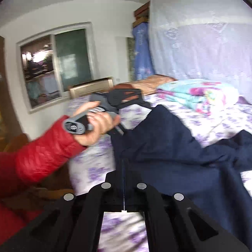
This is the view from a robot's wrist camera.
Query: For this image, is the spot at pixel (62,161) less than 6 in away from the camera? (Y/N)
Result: N
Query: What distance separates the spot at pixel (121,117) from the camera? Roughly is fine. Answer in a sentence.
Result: The camera is 21 in from the spot at pixel (121,117).
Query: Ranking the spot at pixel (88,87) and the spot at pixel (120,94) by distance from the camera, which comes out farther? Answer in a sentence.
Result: The spot at pixel (88,87) is the more distant one.
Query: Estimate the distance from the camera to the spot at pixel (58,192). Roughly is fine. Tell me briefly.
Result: Somewhere near 13 in.
